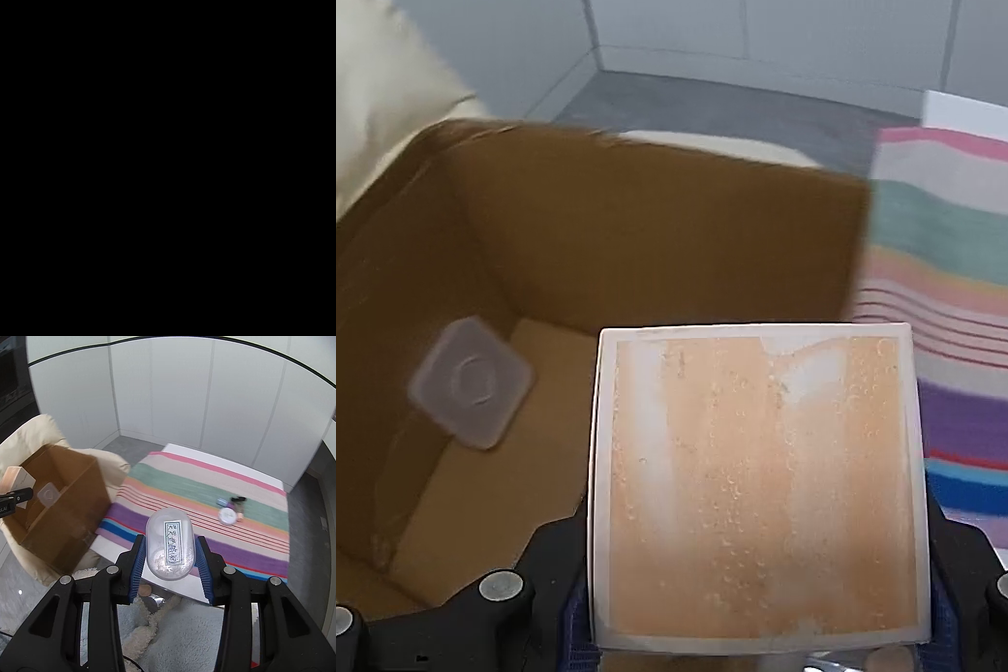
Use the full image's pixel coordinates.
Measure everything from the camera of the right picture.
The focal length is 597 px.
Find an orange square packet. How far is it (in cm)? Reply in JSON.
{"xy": [759, 482], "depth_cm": 8.5}
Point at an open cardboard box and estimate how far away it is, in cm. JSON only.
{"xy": [662, 209], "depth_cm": 35.2}
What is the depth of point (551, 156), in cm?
34.2
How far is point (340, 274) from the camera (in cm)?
30.9
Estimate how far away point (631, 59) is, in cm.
146.2
